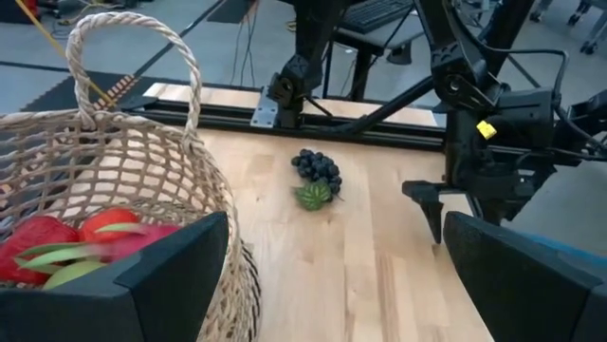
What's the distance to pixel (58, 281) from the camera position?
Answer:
27.1 cm
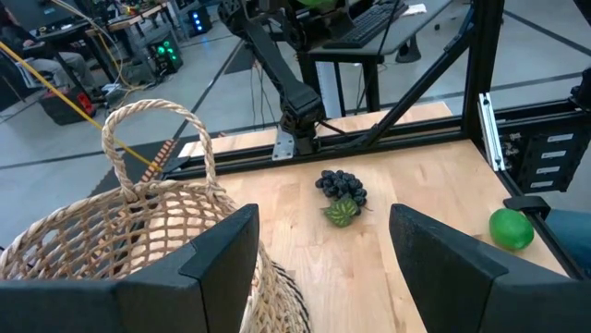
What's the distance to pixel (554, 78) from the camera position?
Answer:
238.5 cm
